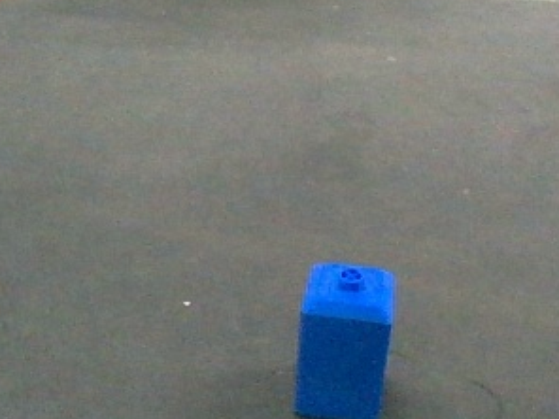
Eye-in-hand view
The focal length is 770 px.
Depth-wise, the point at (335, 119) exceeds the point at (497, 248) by 23.7 cm.
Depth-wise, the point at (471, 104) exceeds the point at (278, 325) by 40.6 cm.
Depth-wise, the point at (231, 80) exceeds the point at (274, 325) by 44.5 cm.
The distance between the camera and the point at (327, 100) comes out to 85.3 cm.
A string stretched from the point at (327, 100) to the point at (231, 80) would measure 12.8 cm.
